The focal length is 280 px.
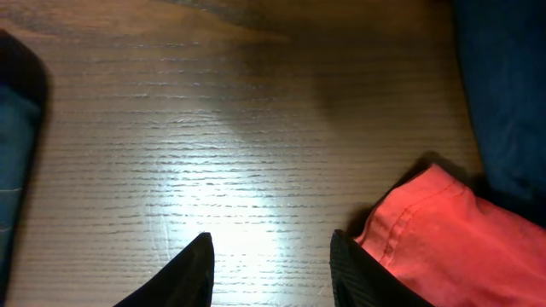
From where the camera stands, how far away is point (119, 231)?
0.15 meters

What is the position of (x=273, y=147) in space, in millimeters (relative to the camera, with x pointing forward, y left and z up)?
(137, -1, 2)

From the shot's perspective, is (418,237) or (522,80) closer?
(522,80)

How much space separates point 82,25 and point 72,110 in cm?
3.8

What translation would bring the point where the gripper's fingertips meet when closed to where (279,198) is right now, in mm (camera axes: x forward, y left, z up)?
(51, -5, 11)

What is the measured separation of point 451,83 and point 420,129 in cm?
2.5

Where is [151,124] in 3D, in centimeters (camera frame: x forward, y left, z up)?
(13.1, 5.7, 1.3)

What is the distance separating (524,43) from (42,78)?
21.1 centimetres

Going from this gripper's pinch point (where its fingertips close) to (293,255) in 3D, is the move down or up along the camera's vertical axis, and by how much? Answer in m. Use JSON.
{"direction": "down", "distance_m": 0.024}

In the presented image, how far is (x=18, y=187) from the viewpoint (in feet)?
0.45

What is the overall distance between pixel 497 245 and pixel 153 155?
0.18m

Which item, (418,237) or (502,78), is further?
(418,237)

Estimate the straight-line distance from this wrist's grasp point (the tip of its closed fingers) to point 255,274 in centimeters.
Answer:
7.6

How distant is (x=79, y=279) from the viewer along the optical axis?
158 mm

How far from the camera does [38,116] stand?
128mm

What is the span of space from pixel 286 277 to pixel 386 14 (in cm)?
14.7

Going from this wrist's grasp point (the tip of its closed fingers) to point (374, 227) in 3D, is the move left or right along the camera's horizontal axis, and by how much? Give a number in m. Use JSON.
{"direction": "right", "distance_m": 0.054}

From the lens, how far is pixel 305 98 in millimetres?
130

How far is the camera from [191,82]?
125mm

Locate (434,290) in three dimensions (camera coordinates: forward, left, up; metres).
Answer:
(0.146, -0.088, -0.074)

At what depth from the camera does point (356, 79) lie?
12.8 cm

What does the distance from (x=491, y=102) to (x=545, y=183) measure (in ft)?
0.17

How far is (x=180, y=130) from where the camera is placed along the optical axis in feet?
0.43

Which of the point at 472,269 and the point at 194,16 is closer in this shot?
the point at 194,16

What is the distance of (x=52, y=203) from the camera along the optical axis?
0.14 meters
